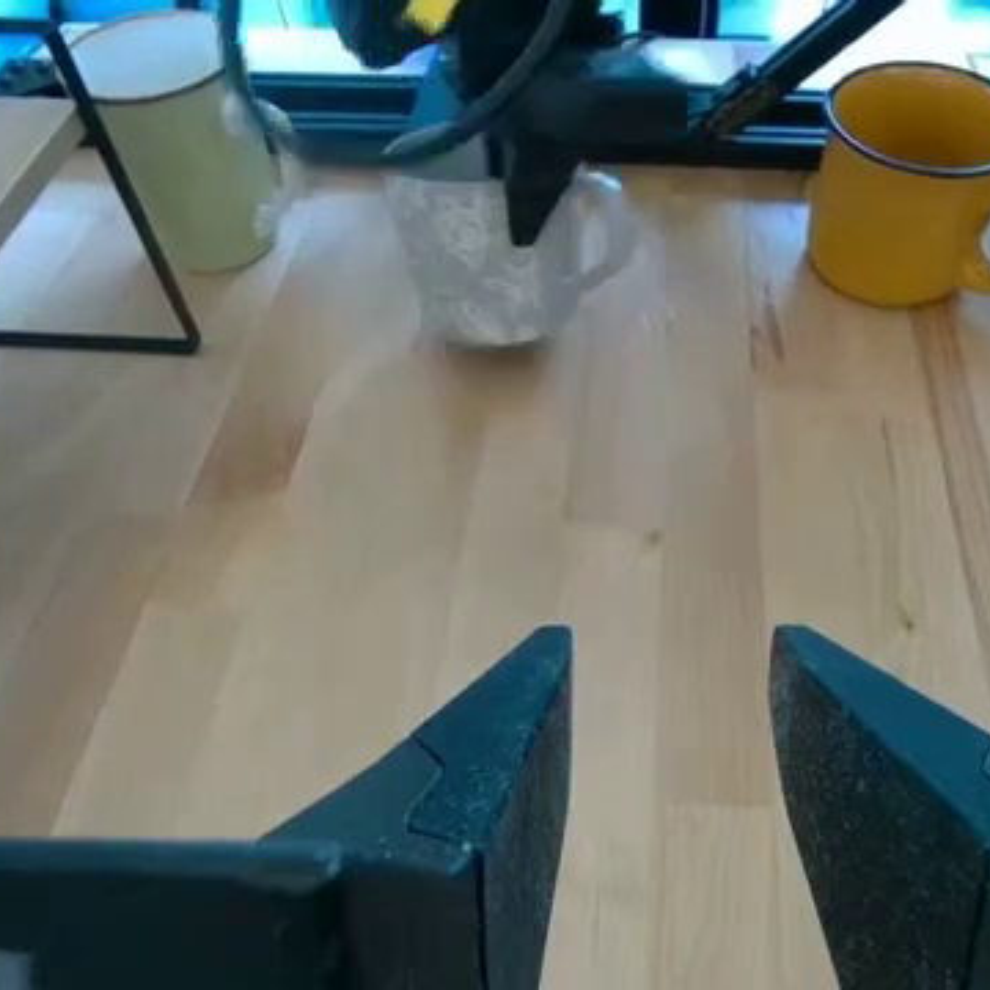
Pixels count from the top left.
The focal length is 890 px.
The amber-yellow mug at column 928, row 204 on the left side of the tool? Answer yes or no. No.
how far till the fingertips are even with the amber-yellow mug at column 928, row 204 Roughly 401 mm ahead of the tips.
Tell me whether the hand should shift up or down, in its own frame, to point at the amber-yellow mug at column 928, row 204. You'd move up.
